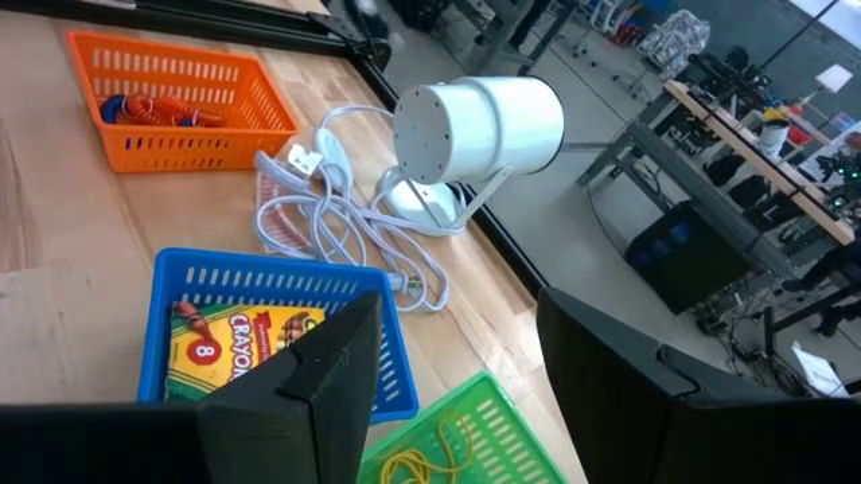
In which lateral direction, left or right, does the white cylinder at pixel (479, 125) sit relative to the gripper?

right

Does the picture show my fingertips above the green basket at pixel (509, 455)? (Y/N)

Y

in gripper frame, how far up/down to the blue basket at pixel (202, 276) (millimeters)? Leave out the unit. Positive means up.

-62

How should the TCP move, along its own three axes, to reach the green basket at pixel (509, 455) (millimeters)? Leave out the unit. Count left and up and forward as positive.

[-48, -203, +147]

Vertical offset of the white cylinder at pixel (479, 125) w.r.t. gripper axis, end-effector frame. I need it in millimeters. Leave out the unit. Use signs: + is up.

+14

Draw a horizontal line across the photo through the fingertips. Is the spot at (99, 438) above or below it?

below

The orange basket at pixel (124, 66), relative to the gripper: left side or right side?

left

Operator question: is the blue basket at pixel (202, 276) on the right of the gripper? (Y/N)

N

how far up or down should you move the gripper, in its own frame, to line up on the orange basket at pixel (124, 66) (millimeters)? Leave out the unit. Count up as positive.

+64

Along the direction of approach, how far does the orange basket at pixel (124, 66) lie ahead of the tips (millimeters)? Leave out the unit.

299

